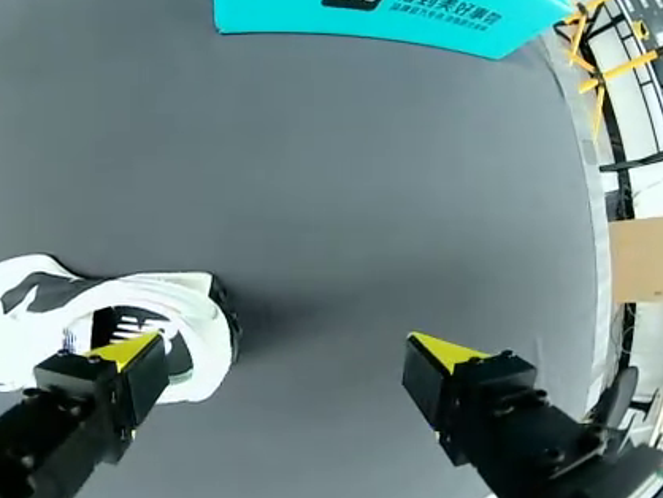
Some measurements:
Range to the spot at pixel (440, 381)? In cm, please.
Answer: It's about 8.8cm away.
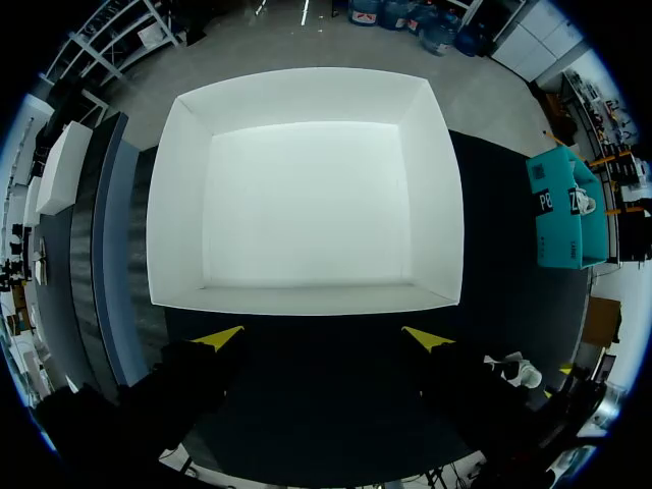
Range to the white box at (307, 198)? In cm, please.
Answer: It's about 34.6cm away.
